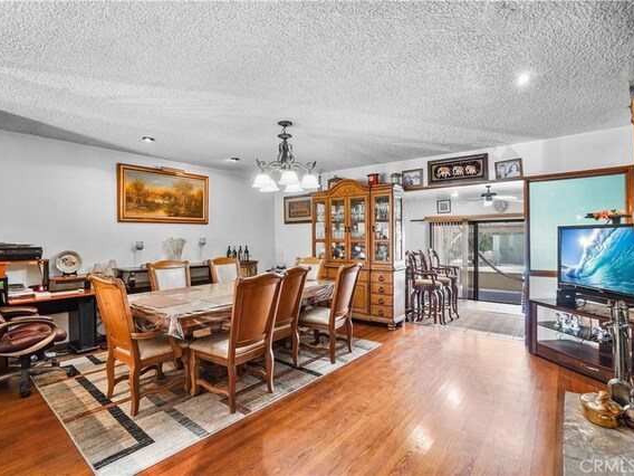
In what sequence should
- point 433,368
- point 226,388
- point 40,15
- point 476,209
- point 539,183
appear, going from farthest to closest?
1. point 476,209
2. point 539,183
3. point 433,368
4. point 226,388
5. point 40,15

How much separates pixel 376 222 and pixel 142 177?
3.35m

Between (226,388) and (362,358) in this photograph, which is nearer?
(226,388)

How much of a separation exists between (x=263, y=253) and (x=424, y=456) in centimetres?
474

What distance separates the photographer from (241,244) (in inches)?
229

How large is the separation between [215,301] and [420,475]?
187 cm

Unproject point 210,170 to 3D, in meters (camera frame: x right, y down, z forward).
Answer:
(-1.74, -1.11, 5.34)

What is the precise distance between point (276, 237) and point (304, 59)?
459 cm

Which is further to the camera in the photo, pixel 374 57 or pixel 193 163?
pixel 193 163

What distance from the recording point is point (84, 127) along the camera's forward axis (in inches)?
132

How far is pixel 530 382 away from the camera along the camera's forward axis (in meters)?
2.86

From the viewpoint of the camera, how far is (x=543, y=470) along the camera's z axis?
5.84ft

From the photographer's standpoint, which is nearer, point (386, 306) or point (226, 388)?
point (226, 388)

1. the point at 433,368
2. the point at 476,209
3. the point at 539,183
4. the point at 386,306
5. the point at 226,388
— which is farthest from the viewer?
the point at 476,209

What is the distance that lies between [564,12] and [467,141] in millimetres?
2292

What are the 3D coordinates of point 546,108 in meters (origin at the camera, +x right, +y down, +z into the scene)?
(2.02, -1.14, 2.90)

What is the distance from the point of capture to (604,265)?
289 centimetres

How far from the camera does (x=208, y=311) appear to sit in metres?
2.42

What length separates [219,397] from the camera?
2.61 m

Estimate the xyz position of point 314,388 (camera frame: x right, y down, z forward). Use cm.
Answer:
(-2, 127, 277)

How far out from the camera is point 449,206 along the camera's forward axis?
7.24 metres

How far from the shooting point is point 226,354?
7.94ft

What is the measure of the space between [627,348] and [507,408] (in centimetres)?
90
